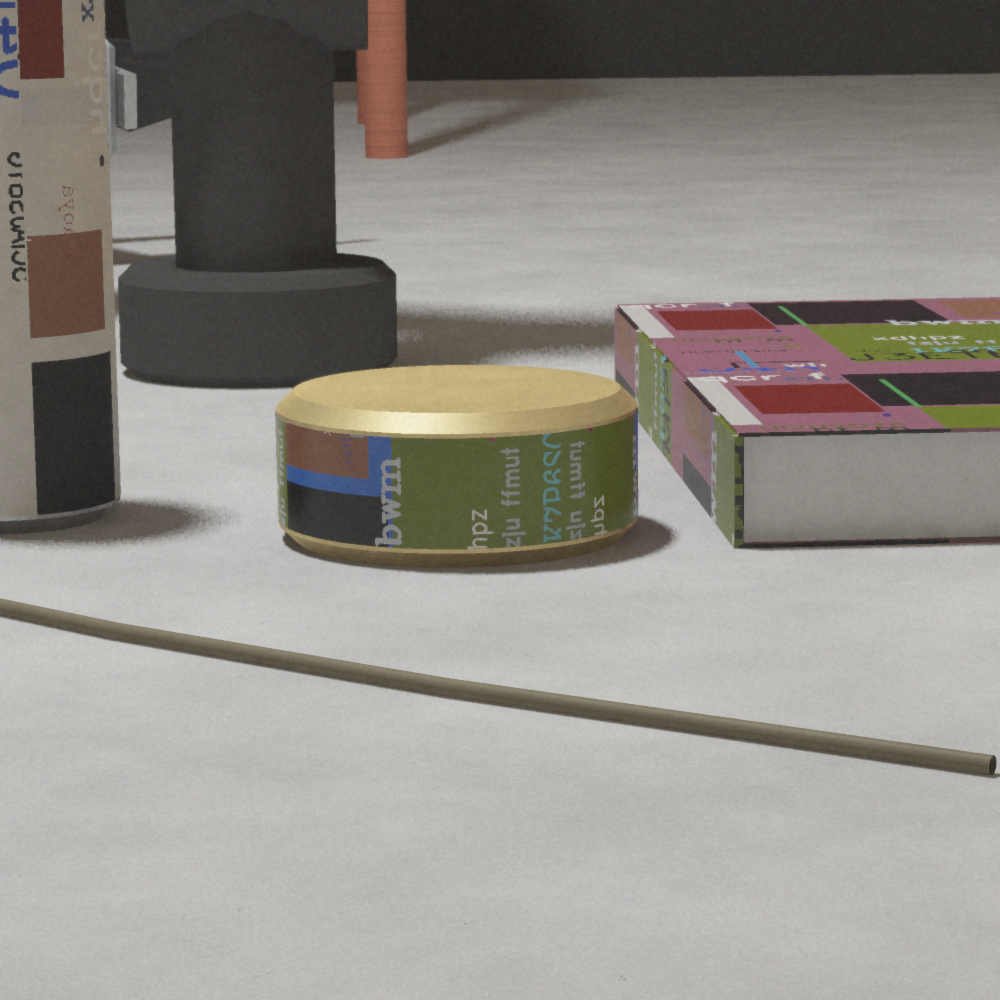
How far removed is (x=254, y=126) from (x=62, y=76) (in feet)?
0.817

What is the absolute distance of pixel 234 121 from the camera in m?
0.941

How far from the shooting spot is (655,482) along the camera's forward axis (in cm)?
77.0

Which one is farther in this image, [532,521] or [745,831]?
[532,521]

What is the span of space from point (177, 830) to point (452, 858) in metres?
0.047

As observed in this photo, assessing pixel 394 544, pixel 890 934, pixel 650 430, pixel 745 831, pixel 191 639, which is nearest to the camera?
pixel 890 934

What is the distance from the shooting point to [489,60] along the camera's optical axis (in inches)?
119.78

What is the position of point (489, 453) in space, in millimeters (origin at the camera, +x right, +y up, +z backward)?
(-2, 10, -659)

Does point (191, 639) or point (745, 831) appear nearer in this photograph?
point (745, 831)

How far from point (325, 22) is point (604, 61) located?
213.8cm

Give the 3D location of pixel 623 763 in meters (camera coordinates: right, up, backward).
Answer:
(0.021, -0.045, -0.507)

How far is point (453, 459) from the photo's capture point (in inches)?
25.93

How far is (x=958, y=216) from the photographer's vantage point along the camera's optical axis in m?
1.499

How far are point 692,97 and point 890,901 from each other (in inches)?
89.63

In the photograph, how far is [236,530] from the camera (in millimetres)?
712

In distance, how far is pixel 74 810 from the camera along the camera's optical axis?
1.583ft

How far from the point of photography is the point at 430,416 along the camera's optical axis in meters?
0.661
